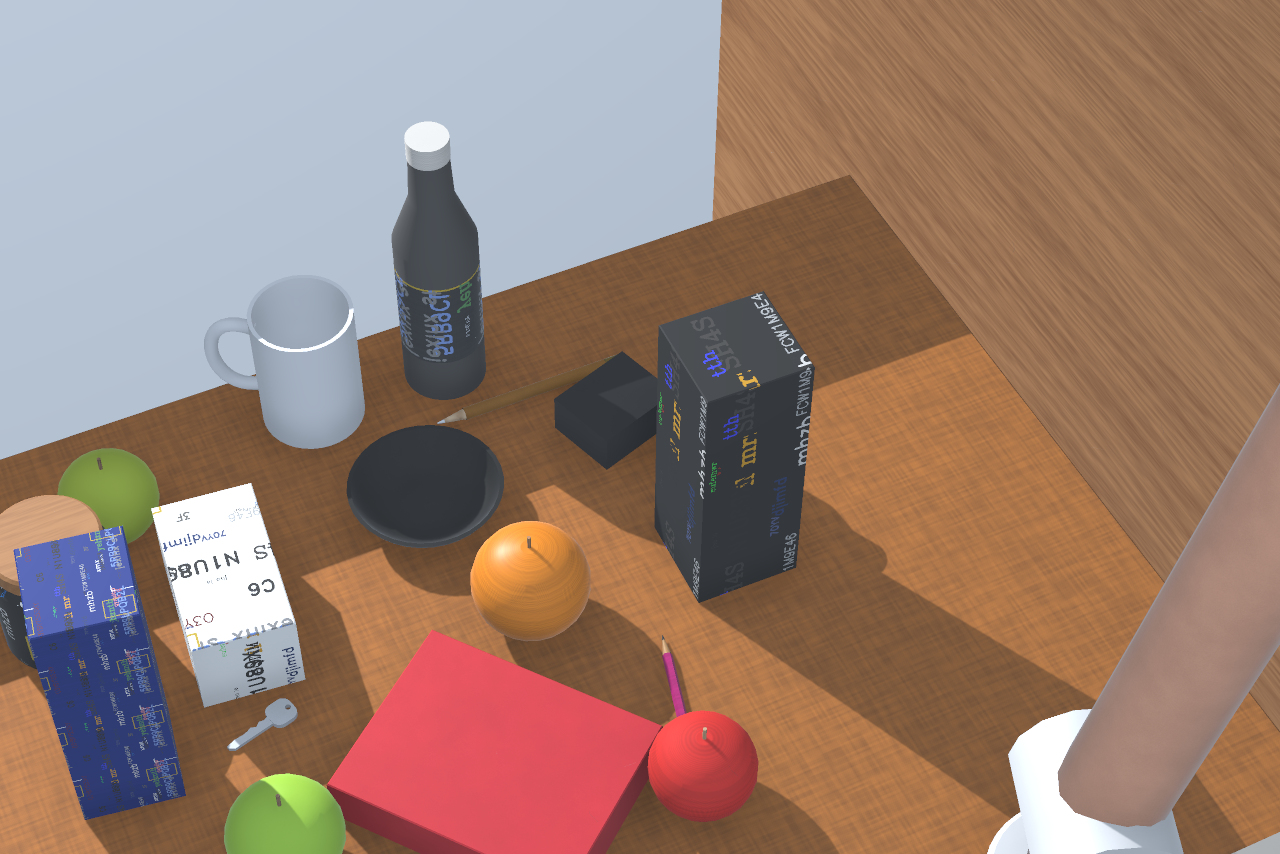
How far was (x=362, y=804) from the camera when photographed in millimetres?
1503

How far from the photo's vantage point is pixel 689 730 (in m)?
1.501

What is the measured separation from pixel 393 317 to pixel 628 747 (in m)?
0.744

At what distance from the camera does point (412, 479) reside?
170.6cm

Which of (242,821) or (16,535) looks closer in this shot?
(242,821)

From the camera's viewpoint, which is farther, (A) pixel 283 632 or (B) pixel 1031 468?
(B) pixel 1031 468

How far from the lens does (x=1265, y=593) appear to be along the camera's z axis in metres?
1.202

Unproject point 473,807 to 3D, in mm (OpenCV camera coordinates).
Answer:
(-103, 235, 1496)

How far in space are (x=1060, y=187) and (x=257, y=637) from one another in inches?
74.57

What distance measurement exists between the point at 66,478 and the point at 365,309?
547 mm

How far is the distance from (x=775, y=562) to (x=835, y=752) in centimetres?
14.7

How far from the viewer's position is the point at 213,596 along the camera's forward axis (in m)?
1.563

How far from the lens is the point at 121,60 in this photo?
1833 millimetres

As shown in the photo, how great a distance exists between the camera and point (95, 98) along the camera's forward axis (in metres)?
1.847

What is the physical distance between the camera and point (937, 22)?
342.0 centimetres

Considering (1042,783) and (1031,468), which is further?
(1031,468)

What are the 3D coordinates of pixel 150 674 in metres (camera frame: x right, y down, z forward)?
(-0.291, 0.147, 1.436)
